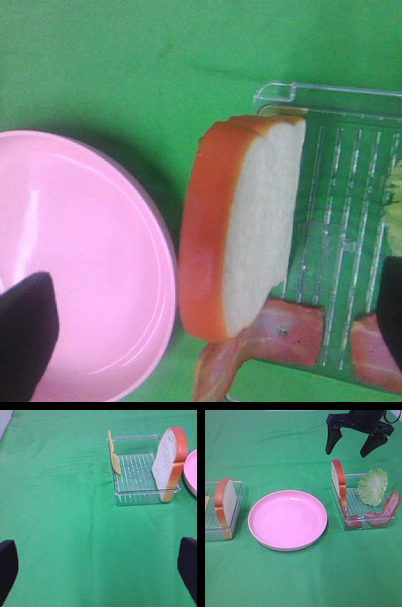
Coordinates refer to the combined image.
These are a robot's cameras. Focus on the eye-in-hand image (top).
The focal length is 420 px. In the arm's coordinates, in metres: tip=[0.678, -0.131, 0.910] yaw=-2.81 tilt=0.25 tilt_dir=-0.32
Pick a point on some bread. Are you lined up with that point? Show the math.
Bread: pixel (247, 221)
Spot straight below the gripper: (225, 254)
Offset right in the image ≈ 0.005 m
Offset up in the image ≈ 0.007 m
Image right, in the arm's axes = (cos(yaw), sin(yaw)) = (cos(-2.81), sin(-2.81)) = (-0.946, -0.326)
Image up, in the arm's axes = (-sin(yaw), cos(yaw)) = (0.326, -0.946)
Move = offset right * image right + offset up * image up = 0.005 * (-0.946, -0.326) + 0.007 * (0.326, -0.946) = (-0.002, -0.008) m
Target = tip + move = (0.678, -0.131) + (-0.002, -0.008) = (0.676, -0.139) m
Distance to move = sqrt((-0.002)^2 + (-0.008)^2) = 0.008 m
Lined up (within 0.02 m)? 0.008 < 0.02, so yes
